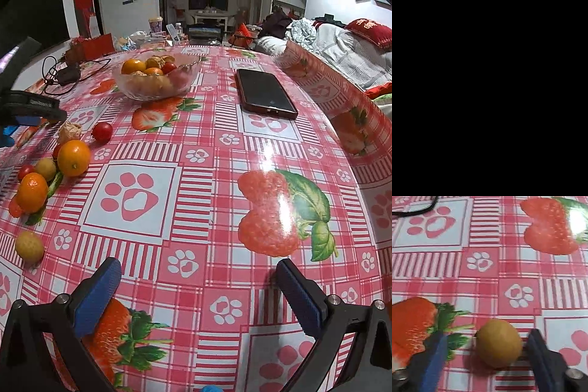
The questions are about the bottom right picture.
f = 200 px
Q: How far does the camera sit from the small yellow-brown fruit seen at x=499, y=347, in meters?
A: 0.103 m
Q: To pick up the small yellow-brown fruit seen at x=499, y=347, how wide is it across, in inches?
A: 1.1 in
